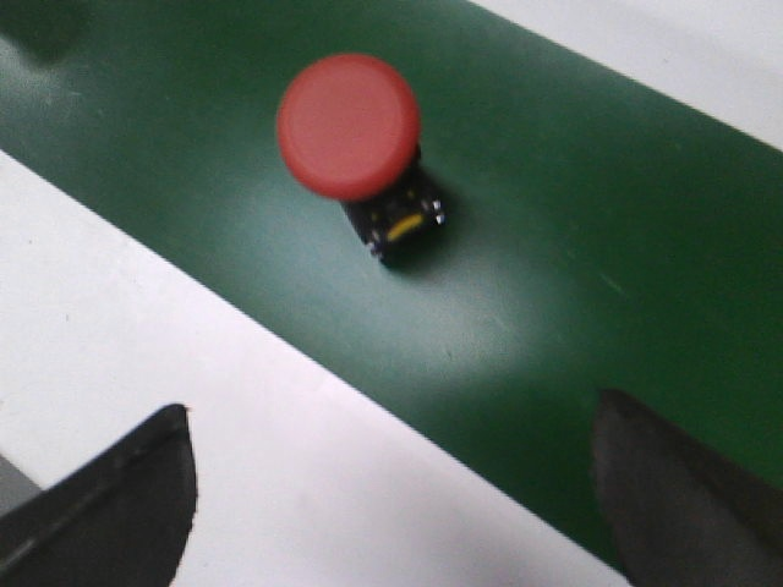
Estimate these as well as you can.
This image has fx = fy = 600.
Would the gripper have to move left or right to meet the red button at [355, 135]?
Left.
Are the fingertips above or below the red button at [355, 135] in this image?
Below.
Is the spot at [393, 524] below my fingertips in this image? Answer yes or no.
Yes.
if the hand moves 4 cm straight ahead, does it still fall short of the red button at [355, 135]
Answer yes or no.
Yes.
